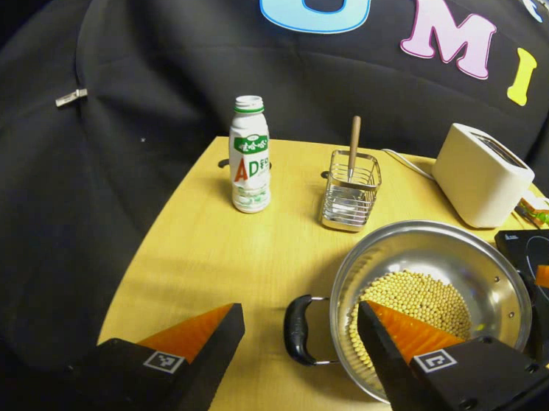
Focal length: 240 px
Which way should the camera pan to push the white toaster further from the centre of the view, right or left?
left
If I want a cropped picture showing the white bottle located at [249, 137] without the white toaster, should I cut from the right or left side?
right
